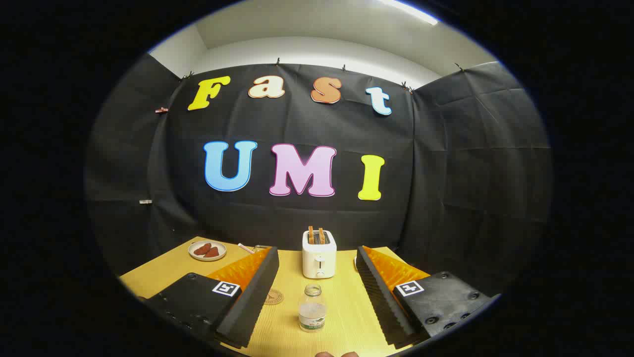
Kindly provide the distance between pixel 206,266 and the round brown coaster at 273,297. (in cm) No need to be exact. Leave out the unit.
34

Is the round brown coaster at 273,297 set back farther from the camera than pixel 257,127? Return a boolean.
False

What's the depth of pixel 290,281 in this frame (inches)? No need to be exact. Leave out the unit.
19

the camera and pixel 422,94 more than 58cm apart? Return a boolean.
True

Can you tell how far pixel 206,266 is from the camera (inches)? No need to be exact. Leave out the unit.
18

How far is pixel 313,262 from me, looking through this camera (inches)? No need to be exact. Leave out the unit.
19

